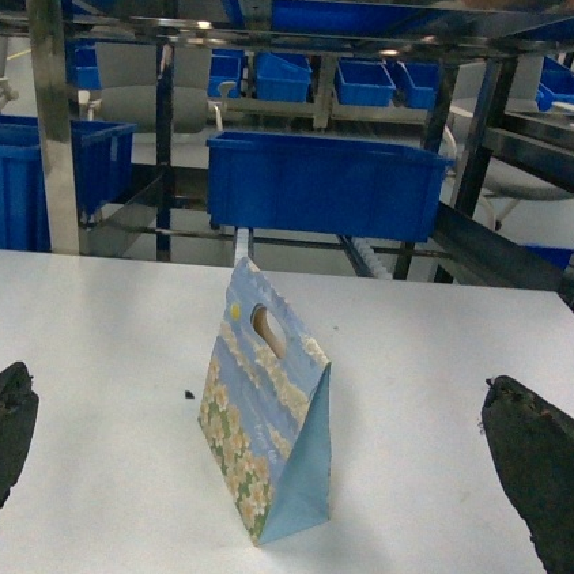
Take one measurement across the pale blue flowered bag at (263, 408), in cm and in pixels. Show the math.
Actual span ≈ 17.8 cm
Edges: (261, 273), (266, 541)
Apparent span = √((266 − 261)² + (541 − 273)²) = 268 px
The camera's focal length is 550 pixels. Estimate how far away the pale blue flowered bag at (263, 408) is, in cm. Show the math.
Distance = focal length × actual span ÷ apparent span = 550 × 17.8 ÷ 268 = 36.5 cm
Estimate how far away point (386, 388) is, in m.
0.51
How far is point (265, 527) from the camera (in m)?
0.35
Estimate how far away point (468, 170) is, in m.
1.18
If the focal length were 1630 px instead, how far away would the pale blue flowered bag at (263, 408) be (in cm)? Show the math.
Distance = focal length × actual span ÷ apparent span = 1630 × 17.8 ÷ 268 = 108.3 cm
